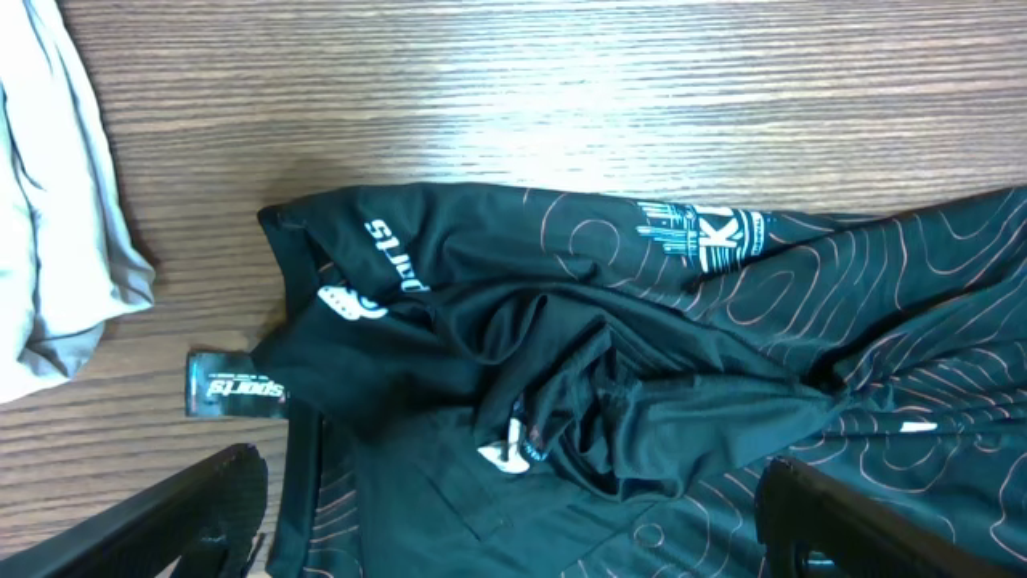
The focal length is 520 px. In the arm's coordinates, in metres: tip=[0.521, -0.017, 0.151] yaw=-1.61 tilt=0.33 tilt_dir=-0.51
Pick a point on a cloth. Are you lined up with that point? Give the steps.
Cloth: at (76, 275)
Going straight down, the gripper lands at: (466, 325)
Offset right in the image ≈ -0.143 m
Offset up in the image ≈ 0.023 m
Image right, in the arm's axes = (cos(yaw), sin(yaw)) = (cos(-1.61), sin(-1.61)) = (-0.039, -0.999)
Image up, in the arm's axes = (-sin(yaw), cos(yaw)) = (0.999, -0.039)
Move = offset right * image right + offset up * image up = -0.143 * (-0.039, -0.999) + 0.023 * (0.999, -0.039) = (0.029, 0.142) m
Goal = tip + move = (0.521, -0.017) + (0.029, 0.142) = (0.550, 0.125) m
Distance to move = sqrt(0.029^2 + 0.142^2) = 0.145 m
Lined up (within 0.02 m)? 0.145 >= 0.02, so no
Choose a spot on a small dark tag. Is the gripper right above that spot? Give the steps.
Small dark tag: at (230, 392)
Going straight down, the gripper lands at: (466, 325)
Offset right in the image ≈ -0.106 m
Offset up in the image ≈ -0.035 m
Image right, in the arm's axes = (cos(yaw), sin(yaw)) = (cos(-1.61), sin(-1.61)) = (-0.039, -0.999)
Image up, in the arm's axes = (-sin(yaw), cos(yaw)) = (0.999, -0.039)
Move = offset right * image right + offset up * image up = -0.106 * (-0.039, -0.999) + (-0.035) * (0.999, -0.039) = (-0.031, 0.107) m
Goal = tip + move = (0.521, -0.017) + (-0.031, 0.107) = (0.490, 0.090) m
Distance to move = sqrt((-0.031)^2 + 0.107^2) = 0.111 m
Lined up (within 0.02 m)? 0.111 >= 0.02, so no
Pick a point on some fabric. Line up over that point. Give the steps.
Fabric: at (676, 339)
Going straight down, the gripper lands at: (466, 325)
Offset right in the image ≈ 0.102 m
Offset up in the image ≈ -0.013 m
Image right, in the arm's axes = (cos(yaw), sin(yaw)) = (cos(-1.61), sin(-1.61)) = (-0.039, -0.999)
Image up, in the arm's axes = (-sin(yaw), cos(yaw)) = (0.999, -0.039)
Move = offset right * image right + offset up * image up = 0.102 * (-0.039, -0.999) + (-0.013) * (0.999, -0.039) = (-0.017, -0.101) m
Goal = tip + move = (0.521, -0.017) + (-0.017, -0.101) = (0.504, -0.118) m
Distance to move = sqrt((-0.017)^2 + (-0.101)^2) = 0.102 m
Lined up already (within 0.02 m)? 0.102 >= 0.02, so no
